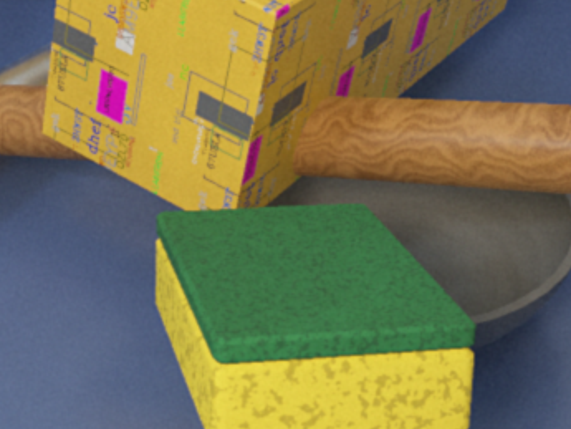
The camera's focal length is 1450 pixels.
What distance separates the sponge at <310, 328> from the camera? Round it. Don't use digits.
Thirty-one centimetres
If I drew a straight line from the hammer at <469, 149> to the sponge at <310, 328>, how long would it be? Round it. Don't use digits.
Eleven centimetres
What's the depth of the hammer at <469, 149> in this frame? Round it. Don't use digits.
Forty centimetres
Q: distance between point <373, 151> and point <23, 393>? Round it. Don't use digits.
Twelve centimetres
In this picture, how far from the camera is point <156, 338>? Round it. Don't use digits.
Forty-four centimetres
